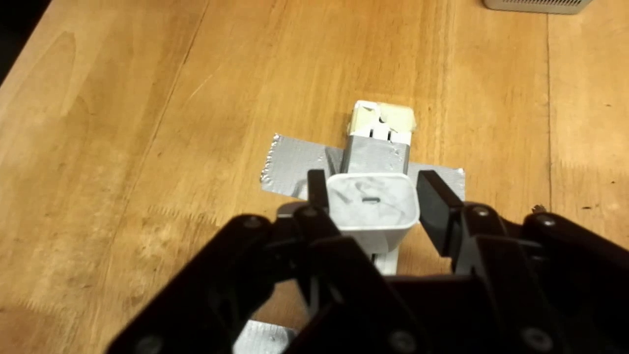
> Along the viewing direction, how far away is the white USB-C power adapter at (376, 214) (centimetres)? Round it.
16 centimetres
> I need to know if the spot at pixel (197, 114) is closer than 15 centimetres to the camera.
no
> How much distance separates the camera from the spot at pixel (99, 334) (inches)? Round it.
9 inches
